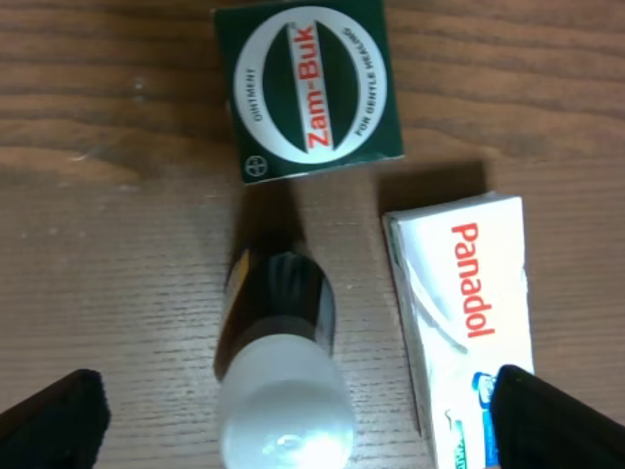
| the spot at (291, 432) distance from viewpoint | 8.8 cm. |
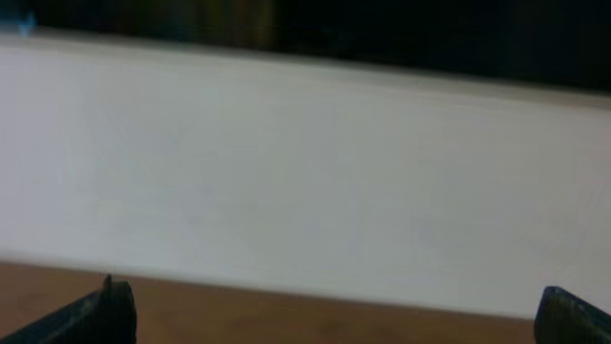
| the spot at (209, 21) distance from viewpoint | 61.4 cm. |
